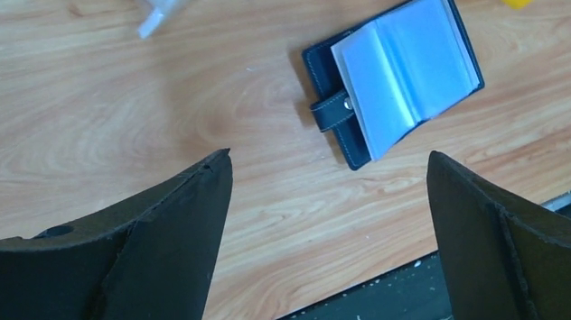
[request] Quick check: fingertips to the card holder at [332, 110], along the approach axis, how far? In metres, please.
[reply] 0.100m
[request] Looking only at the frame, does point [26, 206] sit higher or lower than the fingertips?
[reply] lower
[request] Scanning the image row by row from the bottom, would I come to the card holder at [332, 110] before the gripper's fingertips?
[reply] no
